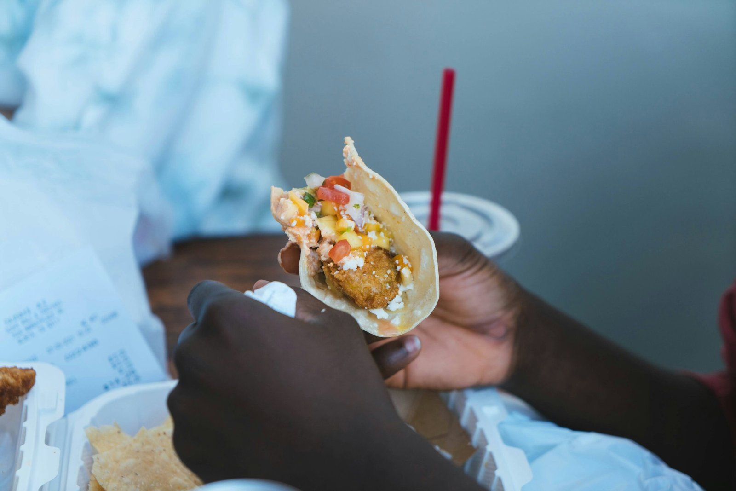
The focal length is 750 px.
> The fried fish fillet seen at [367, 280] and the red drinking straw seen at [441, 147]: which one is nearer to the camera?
The fried fish fillet
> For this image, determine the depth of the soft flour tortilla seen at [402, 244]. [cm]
Around 42.2 cm
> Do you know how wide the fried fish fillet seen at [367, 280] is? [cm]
Around 3.9 cm
